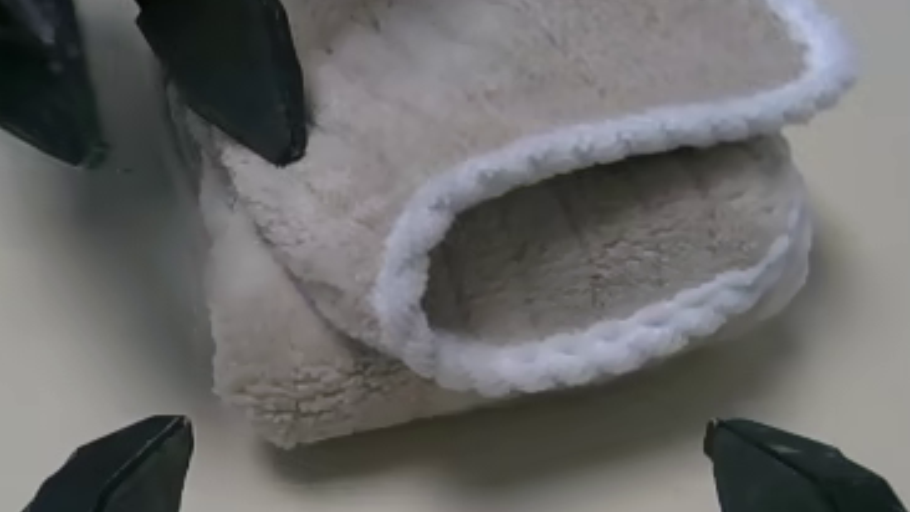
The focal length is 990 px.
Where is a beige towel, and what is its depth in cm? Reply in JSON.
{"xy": [555, 172], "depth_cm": 18.7}
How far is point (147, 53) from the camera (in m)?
0.29
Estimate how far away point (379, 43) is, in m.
0.22
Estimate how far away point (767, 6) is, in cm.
21.7
